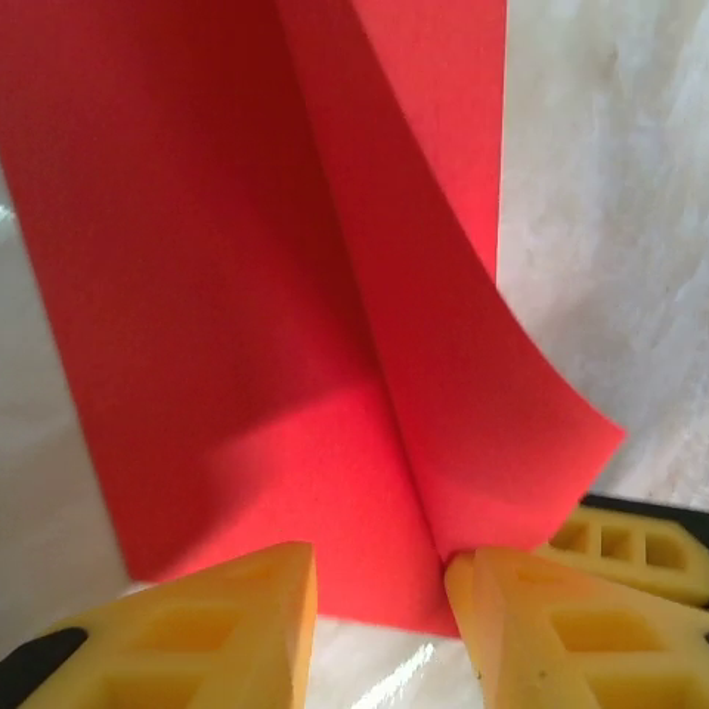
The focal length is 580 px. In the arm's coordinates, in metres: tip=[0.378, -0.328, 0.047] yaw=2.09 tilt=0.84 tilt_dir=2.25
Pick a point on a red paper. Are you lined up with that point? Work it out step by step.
Red paper: pixel (254, 185)
Spot straight below the gripper: (291, 507)
Error right in the image ≈ -0.003 m
Error up in the image ≈ 0.058 m
Image right, in the arm's axes = (cos(yaw), sin(yaw)) = (cos(2.09), sin(2.09)) = (-0.496, 0.868)
Image up, in the arm's axes = (-sin(yaw), cos(yaw)) = (-0.868, -0.496)
Move = error right × image right + error up × image up = -0.003 × (-0.496, 0.868) + 0.058 × (-0.868, -0.496) = (-0.049, -0.031) m
Goal = tip + move = (0.378, -0.328) + (-0.049, -0.031) = (0.329, -0.359) m
Distance to move = √((-0.049)² + (-0.031)²) = 0.058 m
Lined up (within 0.02 m)? 0.058 ≥ 0.02, so no
